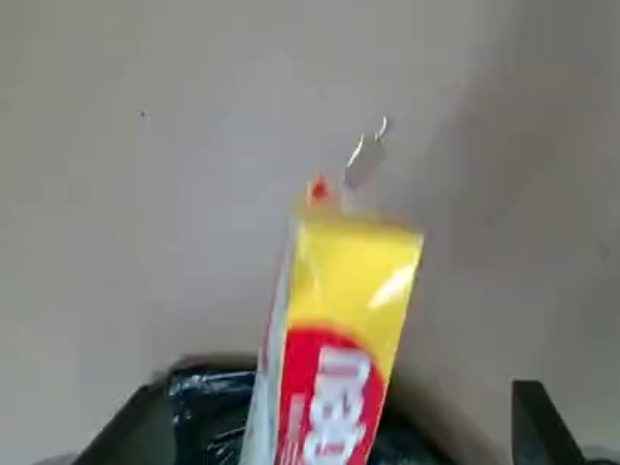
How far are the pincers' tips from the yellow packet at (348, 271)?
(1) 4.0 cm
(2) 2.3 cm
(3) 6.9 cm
1
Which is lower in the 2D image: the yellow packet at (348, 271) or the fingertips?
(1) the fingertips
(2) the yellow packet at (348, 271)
1
